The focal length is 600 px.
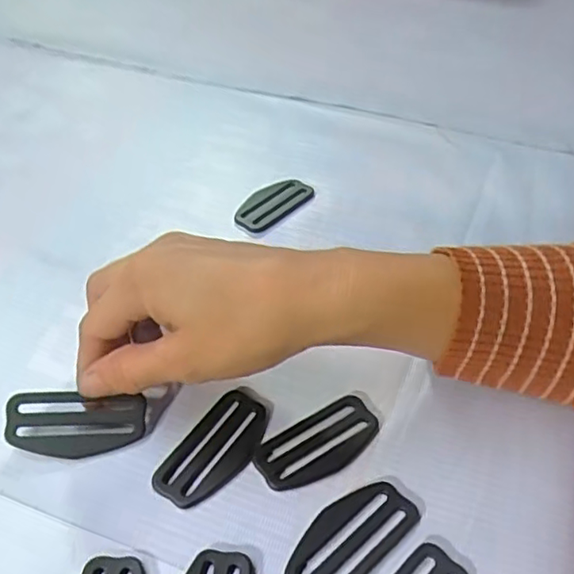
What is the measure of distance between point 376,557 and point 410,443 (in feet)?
0.187

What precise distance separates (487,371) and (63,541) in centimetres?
18.8

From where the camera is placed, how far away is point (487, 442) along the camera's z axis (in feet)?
0.909

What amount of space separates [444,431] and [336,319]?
0.301ft

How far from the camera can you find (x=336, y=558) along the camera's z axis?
23.6cm

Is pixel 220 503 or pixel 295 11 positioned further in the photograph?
pixel 295 11

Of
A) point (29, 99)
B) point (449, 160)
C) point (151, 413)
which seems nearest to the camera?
point (151, 413)

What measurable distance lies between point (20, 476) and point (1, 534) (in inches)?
0.96

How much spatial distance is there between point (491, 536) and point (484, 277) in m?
0.105

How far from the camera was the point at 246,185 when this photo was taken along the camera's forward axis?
1.360 feet

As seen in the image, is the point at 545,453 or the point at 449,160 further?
the point at 449,160

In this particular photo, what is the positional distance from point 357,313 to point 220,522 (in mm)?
102

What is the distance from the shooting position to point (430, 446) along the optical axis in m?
0.275

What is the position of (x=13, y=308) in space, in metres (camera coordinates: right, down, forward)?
(-0.149, 0.012, 0.328)

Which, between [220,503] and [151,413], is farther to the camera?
[151,413]

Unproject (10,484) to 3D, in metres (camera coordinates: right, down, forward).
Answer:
(-0.117, 0.084, 0.256)

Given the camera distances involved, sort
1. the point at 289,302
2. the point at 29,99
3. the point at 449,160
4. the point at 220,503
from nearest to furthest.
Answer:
the point at 289,302 < the point at 220,503 < the point at 449,160 < the point at 29,99

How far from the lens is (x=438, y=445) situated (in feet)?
0.904

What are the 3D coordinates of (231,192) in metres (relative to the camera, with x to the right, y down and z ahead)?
(-0.037, -0.064, 0.406)

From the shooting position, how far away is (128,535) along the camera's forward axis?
0.241 m

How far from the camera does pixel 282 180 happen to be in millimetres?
412

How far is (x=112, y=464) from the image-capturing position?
0.262 meters

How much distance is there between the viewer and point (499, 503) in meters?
0.255
